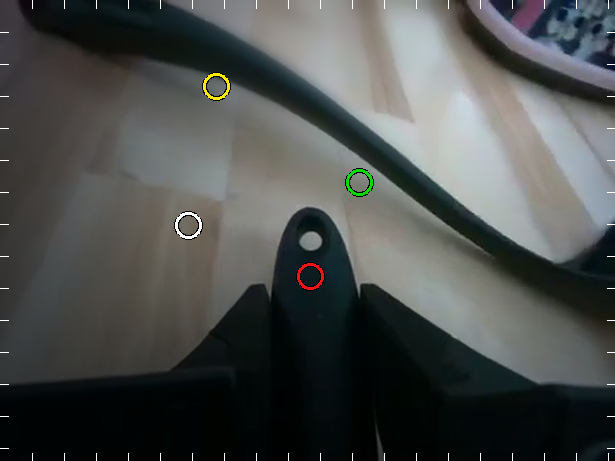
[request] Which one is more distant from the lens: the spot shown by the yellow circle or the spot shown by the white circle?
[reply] the spot shown by the yellow circle
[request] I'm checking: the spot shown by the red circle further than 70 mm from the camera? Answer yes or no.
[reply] yes
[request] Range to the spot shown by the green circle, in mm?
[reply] 132 mm
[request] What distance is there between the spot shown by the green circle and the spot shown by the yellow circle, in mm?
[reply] 58 mm
